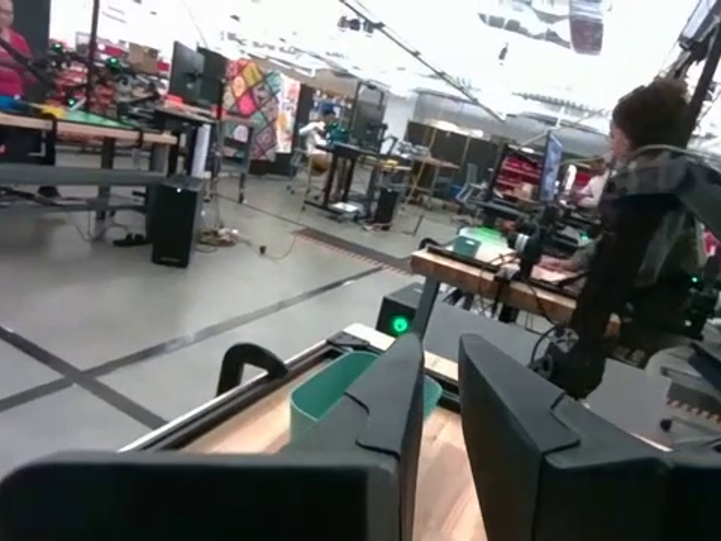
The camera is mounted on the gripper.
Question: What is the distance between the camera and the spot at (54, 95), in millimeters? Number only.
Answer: 3839

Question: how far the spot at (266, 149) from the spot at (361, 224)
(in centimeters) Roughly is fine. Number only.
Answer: 151

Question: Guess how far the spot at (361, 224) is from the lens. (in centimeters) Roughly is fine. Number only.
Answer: 648

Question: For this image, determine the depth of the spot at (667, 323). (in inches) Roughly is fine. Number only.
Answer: 65

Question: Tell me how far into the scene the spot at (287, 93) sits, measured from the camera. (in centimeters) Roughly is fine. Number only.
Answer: 622

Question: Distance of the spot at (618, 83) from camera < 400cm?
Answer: no

